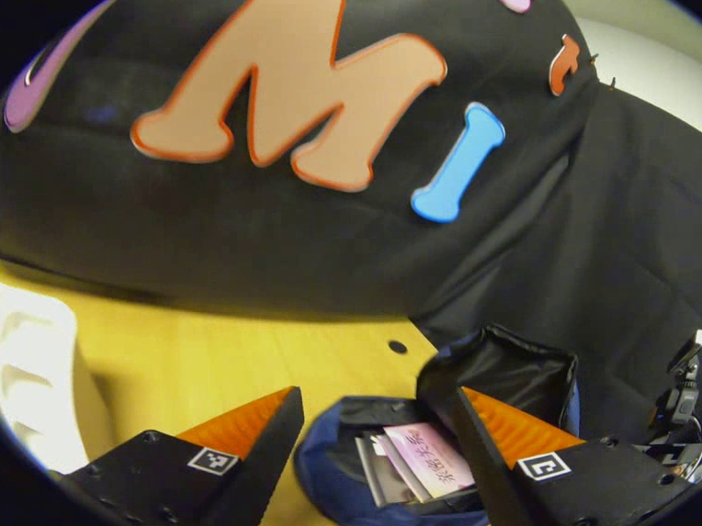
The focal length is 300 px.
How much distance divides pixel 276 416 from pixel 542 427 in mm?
112

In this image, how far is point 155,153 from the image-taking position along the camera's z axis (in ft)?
0.660

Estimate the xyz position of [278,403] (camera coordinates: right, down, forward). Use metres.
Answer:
(-0.035, 0.074, 0.121)

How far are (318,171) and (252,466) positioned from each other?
254mm

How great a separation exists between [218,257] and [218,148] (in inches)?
5.47

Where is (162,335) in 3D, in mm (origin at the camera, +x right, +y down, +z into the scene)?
(-236, 99, 301)

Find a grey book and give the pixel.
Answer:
(384, 482)

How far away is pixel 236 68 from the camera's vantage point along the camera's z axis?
0.553 ft

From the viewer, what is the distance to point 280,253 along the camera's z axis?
1.054ft

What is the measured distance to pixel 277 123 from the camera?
21.7cm

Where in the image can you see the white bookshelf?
(26, 370)

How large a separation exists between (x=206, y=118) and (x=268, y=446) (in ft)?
0.827

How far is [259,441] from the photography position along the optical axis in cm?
8.7

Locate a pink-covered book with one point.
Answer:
[430, 459]

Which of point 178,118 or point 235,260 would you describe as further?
point 235,260

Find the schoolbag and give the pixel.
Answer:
(347, 499)

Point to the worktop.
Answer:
(209, 344)

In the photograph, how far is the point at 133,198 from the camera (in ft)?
0.741

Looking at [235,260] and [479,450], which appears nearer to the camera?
[479,450]

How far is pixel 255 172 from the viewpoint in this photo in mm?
244

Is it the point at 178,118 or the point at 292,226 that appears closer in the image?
the point at 178,118

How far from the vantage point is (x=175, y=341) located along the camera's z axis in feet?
1.017
